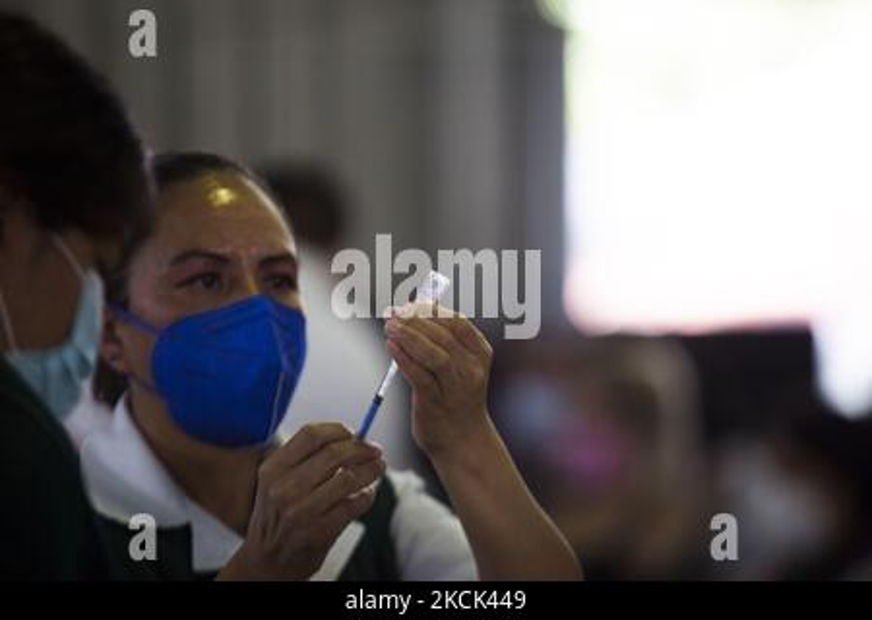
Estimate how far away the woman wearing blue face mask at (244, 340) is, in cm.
258.8
